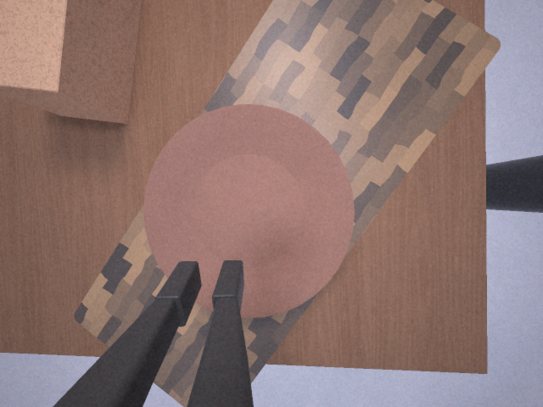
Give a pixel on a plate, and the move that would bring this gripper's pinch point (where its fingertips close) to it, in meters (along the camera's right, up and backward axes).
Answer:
(251, 205), offset (0.009, 0.036, -0.128)

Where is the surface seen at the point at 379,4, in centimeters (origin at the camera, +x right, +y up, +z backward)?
(12.0, 22.1, -22.3)

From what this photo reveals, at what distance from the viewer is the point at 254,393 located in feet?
3.53

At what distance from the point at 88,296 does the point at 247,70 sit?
0.35 m

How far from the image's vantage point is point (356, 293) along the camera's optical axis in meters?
0.23

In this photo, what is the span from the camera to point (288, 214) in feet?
0.77

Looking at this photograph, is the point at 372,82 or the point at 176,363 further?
the point at 176,363

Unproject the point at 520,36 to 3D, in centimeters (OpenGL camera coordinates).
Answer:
(113.5, 76.4, -91.5)

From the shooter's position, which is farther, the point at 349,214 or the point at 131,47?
the point at 131,47

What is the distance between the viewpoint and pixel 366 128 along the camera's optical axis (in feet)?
0.75

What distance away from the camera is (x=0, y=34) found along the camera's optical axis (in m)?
0.18

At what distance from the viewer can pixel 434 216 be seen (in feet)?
0.73

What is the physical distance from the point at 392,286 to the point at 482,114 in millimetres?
211

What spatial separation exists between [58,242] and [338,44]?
43.0 cm

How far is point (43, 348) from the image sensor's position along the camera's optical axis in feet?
0.90

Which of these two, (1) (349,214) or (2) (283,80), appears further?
(2) (283,80)

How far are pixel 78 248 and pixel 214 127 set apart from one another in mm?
243

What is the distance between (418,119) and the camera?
0.22 m
